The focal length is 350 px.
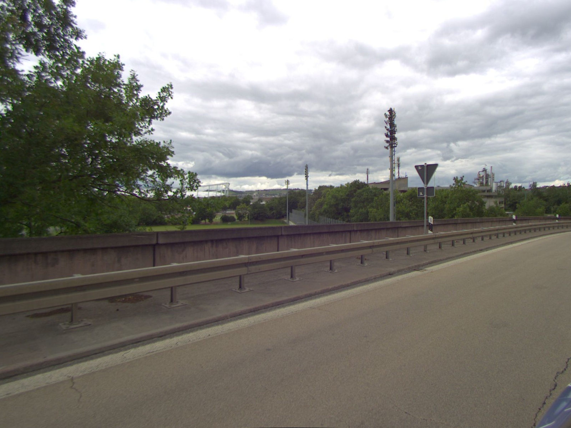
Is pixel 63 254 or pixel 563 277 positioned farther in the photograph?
pixel 563 277

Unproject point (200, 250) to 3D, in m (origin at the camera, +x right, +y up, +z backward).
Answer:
(-1.64, -0.69, -6.91)

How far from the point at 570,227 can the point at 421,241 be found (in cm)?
2809

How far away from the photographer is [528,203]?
240 feet

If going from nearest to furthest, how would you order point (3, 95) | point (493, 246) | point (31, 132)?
point (3, 95)
point (31, 132)
point (493, 246)

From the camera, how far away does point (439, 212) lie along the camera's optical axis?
147ft

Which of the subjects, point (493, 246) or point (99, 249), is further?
point (493, 246)

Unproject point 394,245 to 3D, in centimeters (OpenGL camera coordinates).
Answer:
(298, -82, -961)

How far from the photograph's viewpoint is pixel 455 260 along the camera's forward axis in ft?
34.9

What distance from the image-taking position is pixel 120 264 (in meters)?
5.88

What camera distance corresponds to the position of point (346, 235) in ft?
33.9

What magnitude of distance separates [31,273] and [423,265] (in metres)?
8.66

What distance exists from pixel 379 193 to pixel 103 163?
64469 mm

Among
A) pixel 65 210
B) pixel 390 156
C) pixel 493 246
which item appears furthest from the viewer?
pixel 390 156

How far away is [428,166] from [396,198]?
1591 inches

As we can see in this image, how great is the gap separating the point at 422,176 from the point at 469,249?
10.7 feet

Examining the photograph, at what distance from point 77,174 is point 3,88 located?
2.36 m

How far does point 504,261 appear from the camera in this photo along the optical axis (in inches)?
409

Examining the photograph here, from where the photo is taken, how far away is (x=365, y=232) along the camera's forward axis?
11.1 m

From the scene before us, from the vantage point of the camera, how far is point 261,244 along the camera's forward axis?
26.2ft

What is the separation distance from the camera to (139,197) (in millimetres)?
7932

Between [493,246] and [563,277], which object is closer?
[563,277]

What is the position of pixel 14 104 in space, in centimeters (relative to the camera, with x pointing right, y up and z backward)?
(-369, 144, -493)
